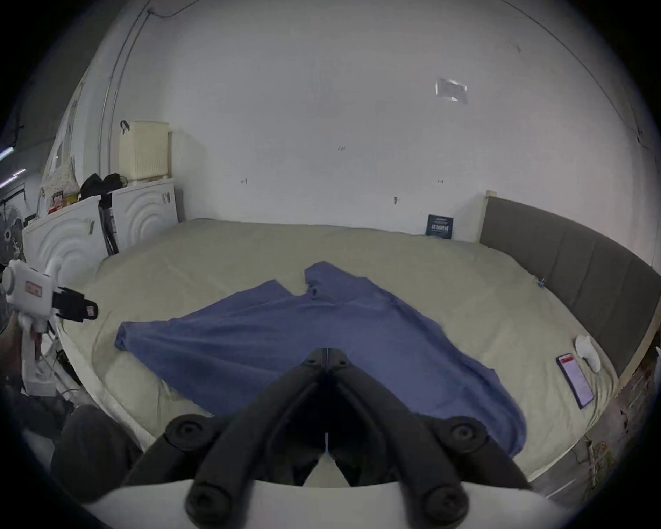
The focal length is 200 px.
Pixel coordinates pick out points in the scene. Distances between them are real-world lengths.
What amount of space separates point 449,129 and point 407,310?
1152 mm

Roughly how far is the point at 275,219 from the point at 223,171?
0.53 metres

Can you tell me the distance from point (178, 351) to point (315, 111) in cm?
127.3

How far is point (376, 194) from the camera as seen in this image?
1.10 metres

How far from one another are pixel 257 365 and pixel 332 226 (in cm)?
93.3

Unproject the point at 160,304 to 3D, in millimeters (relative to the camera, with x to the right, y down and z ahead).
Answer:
(-425, 100, 370)

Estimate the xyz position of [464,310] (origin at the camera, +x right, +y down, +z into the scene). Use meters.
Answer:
(0.331, 0.115, 0.412)

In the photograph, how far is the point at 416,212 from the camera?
110.9 cm

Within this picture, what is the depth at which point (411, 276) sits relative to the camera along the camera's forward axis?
577 millimetres

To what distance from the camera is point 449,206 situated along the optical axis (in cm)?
105.9

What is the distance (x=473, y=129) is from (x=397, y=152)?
555 millimetres

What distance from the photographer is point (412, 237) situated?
982mm

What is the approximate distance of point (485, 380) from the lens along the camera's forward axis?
0.23m

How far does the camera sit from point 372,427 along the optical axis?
50 millimetres

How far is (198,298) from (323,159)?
99.3cm

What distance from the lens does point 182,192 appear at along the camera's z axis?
1.26 m

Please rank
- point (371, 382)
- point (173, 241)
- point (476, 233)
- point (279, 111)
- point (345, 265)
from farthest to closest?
1. point (476, 233)
2. point (279, 111)
3. point (173, 241)
4. point (345, 265)
5. point (371, 382)

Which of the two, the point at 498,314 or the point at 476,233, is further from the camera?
the point at 476,233

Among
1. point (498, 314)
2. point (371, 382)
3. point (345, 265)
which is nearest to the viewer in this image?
point (371, 382)

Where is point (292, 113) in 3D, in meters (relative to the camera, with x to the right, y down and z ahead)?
(-0.230, -0.911, 0.965)

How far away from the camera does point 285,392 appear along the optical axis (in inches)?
2.58

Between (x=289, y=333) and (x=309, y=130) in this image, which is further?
(x=309, y=130)

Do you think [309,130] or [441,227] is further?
[441,227]
